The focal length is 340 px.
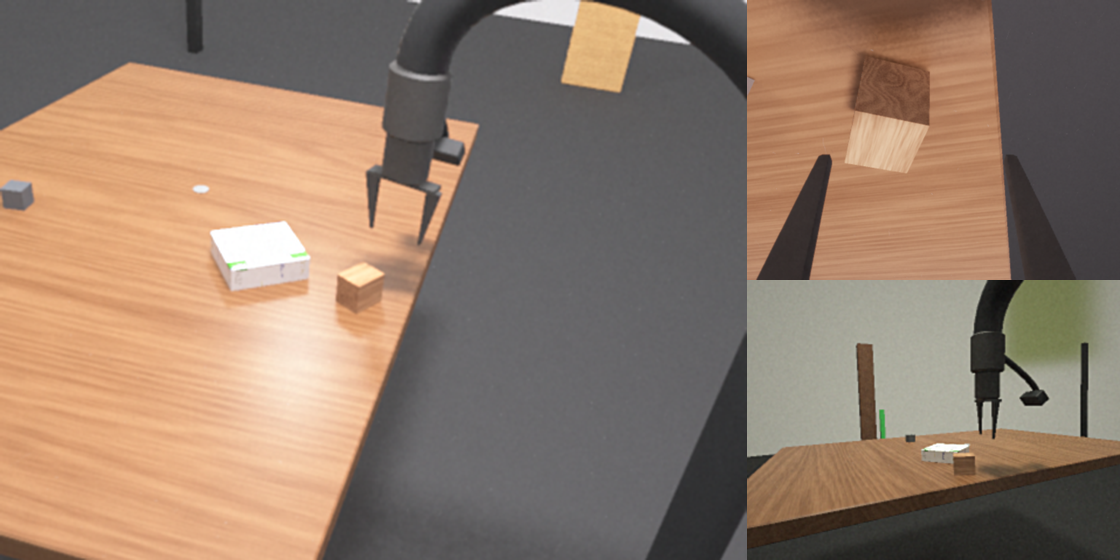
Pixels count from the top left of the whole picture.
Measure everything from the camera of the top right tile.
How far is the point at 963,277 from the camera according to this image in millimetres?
493

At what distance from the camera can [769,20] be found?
0.163m

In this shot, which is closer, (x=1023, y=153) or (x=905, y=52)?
(x=905, y=52)

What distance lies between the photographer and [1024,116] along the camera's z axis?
3.795ft

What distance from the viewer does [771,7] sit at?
0.519ft

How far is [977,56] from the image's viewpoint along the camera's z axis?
180 millimetres

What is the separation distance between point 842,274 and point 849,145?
1.204 ft

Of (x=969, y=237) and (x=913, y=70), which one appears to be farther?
(x=969, y=237)

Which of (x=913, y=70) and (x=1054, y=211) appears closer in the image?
(x=913, y=70)

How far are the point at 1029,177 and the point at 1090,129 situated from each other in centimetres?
35.6

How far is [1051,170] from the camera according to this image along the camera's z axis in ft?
4.682

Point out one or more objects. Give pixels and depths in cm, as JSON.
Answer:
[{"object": "block", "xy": [889, 116], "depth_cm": 16.0}]

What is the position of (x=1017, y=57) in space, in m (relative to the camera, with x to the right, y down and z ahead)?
(0.236, -0.232, 0.962)

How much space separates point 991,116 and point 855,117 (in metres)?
0.095

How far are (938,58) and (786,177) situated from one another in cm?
17.1

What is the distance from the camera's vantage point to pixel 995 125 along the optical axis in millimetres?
225

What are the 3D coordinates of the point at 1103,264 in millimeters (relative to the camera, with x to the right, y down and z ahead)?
(1188, 867, 2375)

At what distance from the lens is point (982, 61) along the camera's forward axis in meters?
0.183
